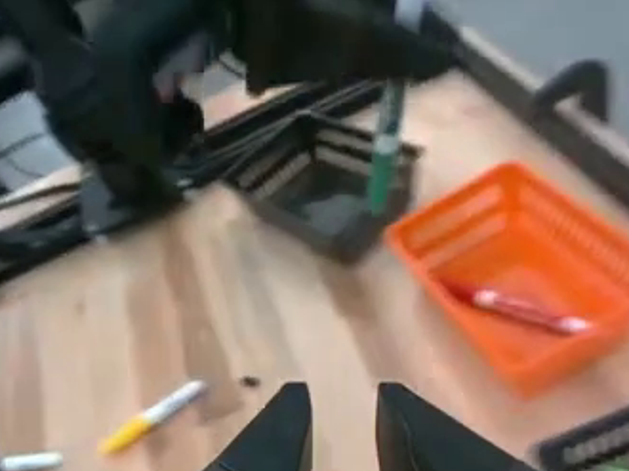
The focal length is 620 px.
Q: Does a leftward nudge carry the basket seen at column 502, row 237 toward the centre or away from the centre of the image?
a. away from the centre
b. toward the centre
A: b
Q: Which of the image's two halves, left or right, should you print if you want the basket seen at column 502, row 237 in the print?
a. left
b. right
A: b
